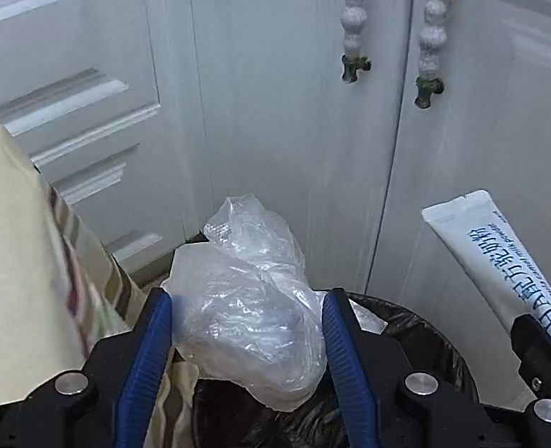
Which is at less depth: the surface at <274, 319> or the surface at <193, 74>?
the surface at <274, 319>
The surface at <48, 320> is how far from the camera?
18.5 cm
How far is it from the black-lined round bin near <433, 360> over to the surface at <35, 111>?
59.8 cm
